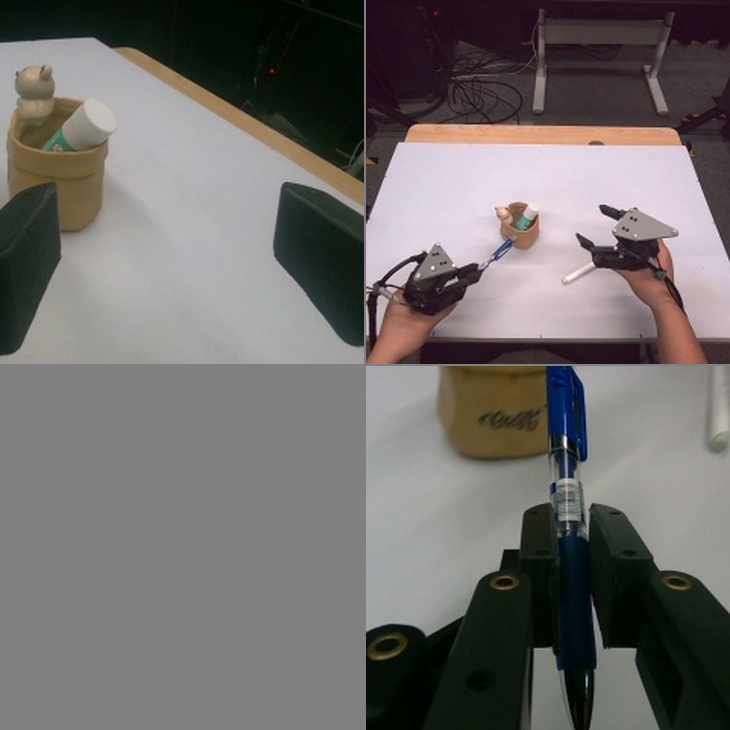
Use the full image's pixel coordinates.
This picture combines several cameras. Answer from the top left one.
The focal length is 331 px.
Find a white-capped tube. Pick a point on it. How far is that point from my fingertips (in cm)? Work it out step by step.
Where the fingertips would meet: at (160, 201), depth ≈ 11.2 cm
White-capped tube: at (79, 126), depth ≈ 20.1 cm
Ahead = object depth - fingertip depth = 20.1 - 11.2 = 8.9 cm
Right of the fingertips ≈ -4.2 cm
Down from the fingertips ≈ -4.0 cm
Straight-line distance = √(ahead² + right² + down²) = √(8.9² + (-4.2)² + (-4.0)²) = 10.6 cm
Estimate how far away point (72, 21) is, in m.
1.157
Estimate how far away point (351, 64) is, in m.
1.538
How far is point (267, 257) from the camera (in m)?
0.275
